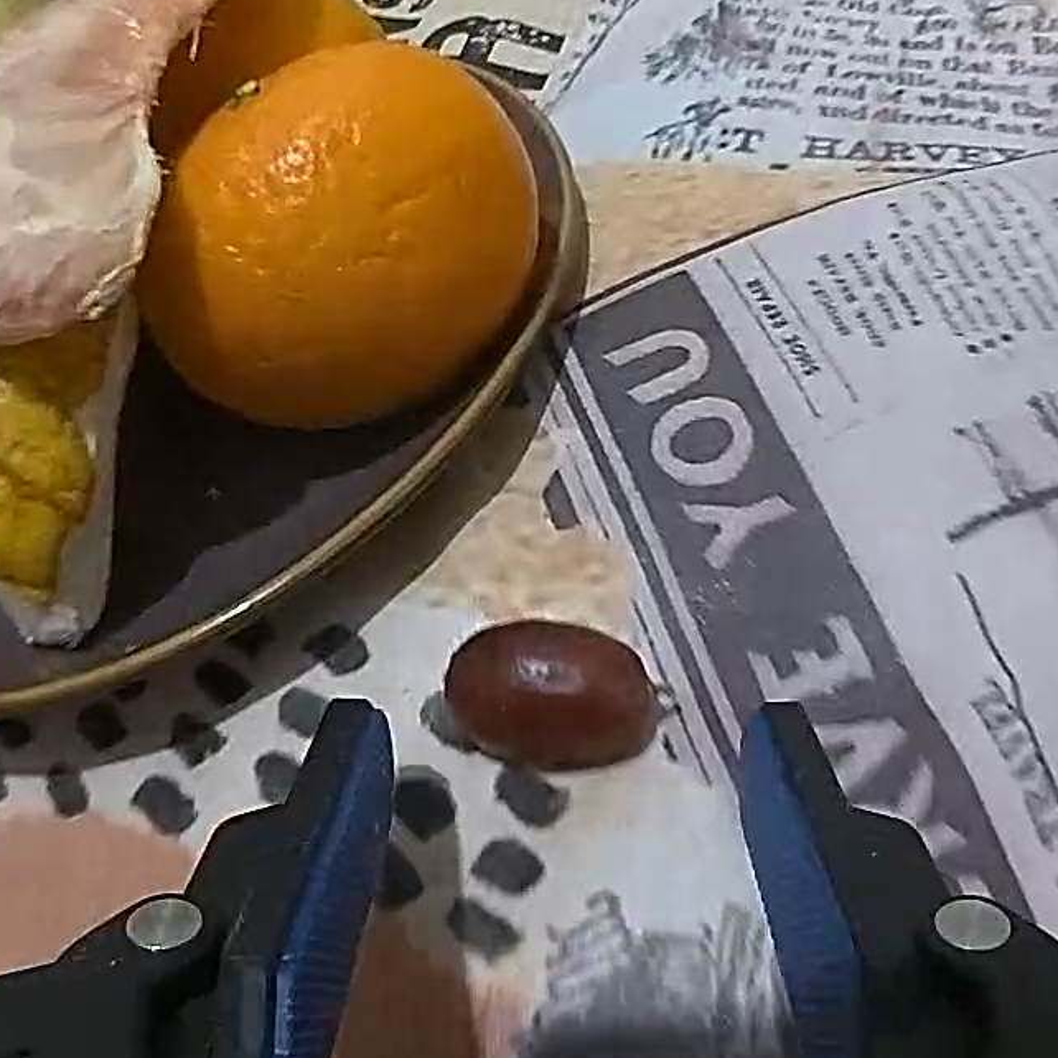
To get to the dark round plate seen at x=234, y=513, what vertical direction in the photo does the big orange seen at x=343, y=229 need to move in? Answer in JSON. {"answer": "down"}
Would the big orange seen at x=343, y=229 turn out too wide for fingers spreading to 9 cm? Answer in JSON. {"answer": false}
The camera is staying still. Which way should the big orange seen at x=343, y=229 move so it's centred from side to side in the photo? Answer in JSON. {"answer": "right"}
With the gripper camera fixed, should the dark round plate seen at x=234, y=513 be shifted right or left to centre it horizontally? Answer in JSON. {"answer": "right"}
